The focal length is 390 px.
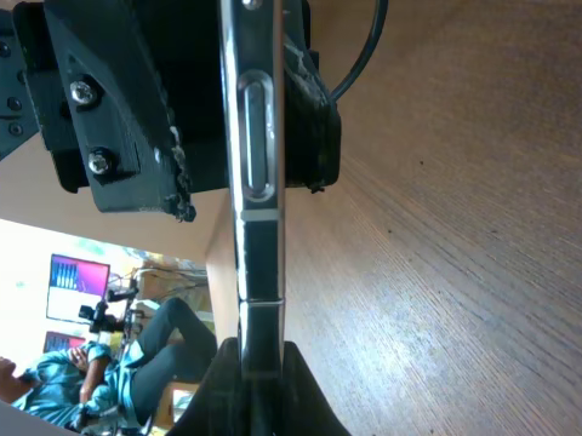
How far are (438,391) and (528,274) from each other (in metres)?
0.09

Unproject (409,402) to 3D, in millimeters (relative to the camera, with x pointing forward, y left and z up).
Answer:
(256, -75, -119)

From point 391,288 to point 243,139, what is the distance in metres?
0.25

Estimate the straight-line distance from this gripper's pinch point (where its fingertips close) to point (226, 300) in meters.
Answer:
0.58

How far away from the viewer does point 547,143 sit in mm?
210

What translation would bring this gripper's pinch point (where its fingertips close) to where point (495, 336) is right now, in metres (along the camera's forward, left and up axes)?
(0.119, -0.114, -0.028)

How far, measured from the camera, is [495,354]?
0.695 ft

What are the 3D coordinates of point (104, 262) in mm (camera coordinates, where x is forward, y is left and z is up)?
(2366, 1152, -274)

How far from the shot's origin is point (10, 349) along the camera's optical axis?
241.7 cm

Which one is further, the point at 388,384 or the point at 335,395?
the point at 335,395

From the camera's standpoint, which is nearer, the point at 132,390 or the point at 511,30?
the point at 511,30

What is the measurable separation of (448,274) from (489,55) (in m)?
0.14

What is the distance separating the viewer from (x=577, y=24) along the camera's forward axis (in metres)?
0.21

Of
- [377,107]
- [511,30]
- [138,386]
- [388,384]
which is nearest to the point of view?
[511,30]

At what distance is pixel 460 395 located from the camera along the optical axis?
0.23 metres

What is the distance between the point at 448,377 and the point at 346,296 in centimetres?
12.1

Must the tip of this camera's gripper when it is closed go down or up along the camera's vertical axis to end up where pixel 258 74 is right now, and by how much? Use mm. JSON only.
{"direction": "up", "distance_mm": 57}

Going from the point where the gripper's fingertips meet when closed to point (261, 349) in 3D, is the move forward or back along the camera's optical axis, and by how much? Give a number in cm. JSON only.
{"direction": "back", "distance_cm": 1.7}

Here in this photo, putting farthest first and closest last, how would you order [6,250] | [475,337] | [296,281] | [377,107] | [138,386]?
[6,250]
[138,386]
[296,281]
[377,107]
[475,337]

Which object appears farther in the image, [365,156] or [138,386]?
[138,386]

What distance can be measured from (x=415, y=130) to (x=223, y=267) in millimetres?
486

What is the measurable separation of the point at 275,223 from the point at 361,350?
268 millimetres

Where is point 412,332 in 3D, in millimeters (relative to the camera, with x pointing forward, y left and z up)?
(266, -81, -76)

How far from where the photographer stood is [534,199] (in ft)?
0.69

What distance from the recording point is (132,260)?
2.20 meters

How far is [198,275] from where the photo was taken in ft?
7.28

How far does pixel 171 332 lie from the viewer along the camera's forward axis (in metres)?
1.57
